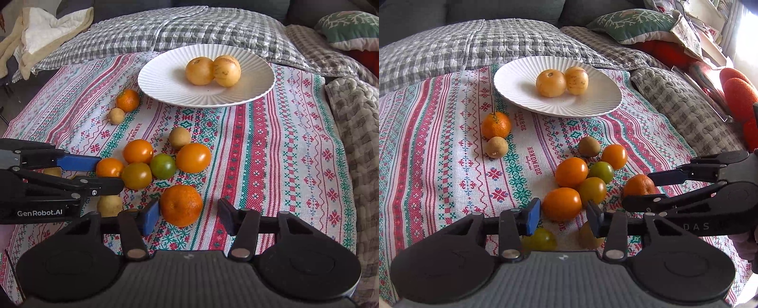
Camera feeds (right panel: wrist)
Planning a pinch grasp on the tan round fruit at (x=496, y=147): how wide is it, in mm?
about 27 millimeters
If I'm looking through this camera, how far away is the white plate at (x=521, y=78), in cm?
about 28.0 centimeters
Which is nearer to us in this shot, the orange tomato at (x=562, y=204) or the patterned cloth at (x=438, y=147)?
the orange tomato
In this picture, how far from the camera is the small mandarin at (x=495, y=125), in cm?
about 19.4 centimeters
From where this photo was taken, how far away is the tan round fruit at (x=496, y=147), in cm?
about 18.5 centimeters
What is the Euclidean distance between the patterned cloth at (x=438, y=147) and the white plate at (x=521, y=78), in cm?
about 18.2 centimeters
